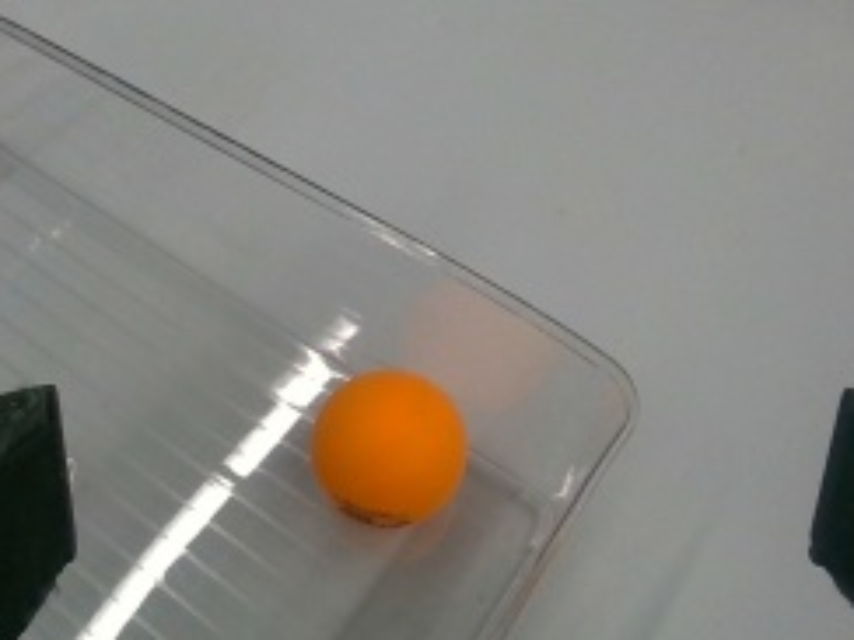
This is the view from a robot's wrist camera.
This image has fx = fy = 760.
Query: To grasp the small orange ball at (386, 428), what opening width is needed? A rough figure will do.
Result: Around 37 millimetres.
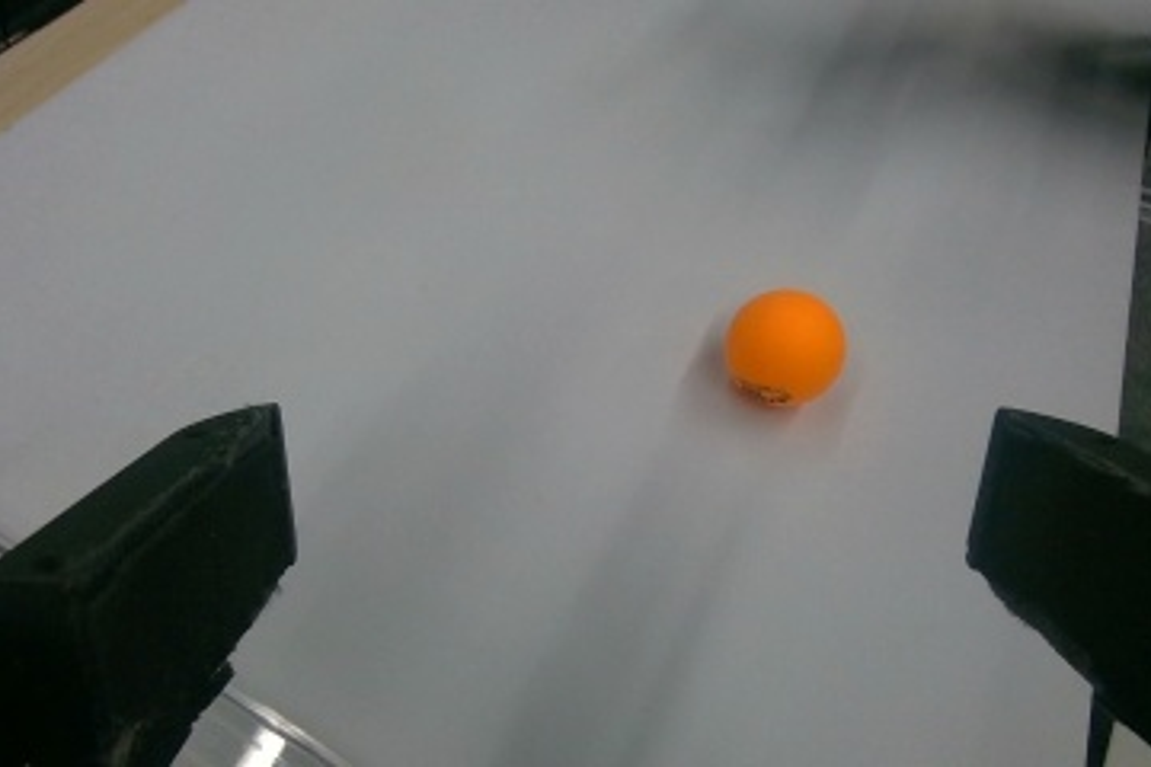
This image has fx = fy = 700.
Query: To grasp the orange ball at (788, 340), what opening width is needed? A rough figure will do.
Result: Around 39 millimetres.
